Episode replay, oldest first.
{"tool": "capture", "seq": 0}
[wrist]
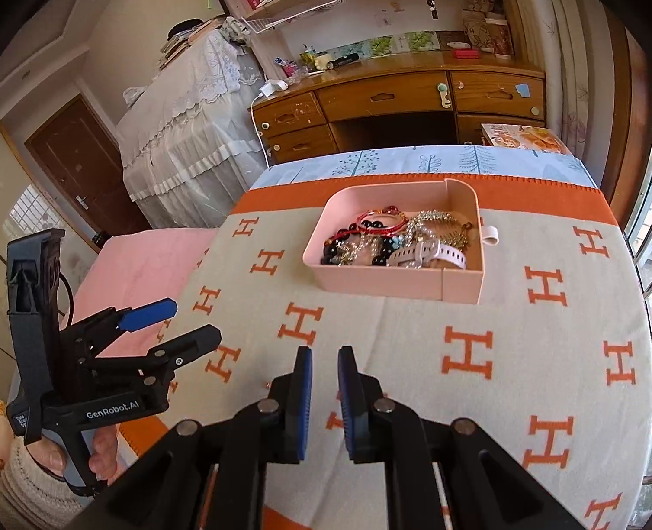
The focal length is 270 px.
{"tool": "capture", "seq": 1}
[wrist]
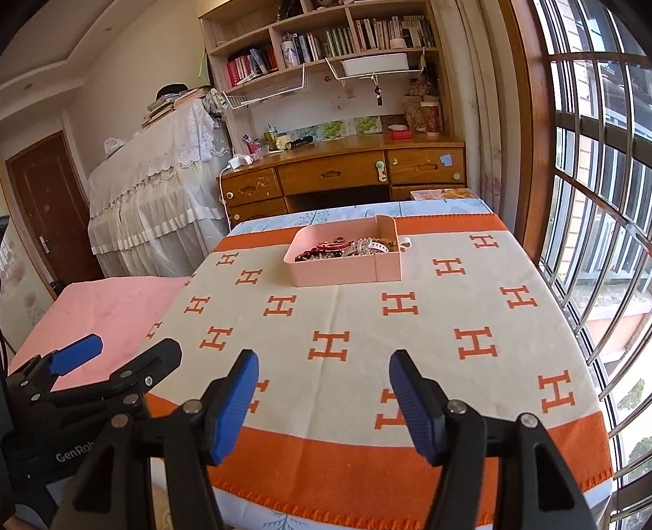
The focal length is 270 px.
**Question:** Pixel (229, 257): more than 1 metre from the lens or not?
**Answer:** Nope

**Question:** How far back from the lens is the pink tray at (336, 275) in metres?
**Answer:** Approximately 0.394 metres

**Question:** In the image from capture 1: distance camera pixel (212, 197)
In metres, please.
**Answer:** Approximately 1.353 metres

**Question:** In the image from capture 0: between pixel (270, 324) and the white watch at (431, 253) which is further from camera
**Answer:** Pixel (270, 324)

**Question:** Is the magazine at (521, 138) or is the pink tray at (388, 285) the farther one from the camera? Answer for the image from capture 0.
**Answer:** The magazine

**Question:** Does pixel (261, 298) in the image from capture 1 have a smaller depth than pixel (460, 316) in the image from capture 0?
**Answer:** Nope

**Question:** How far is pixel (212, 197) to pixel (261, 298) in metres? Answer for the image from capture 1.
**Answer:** Approximately 1.159 metres

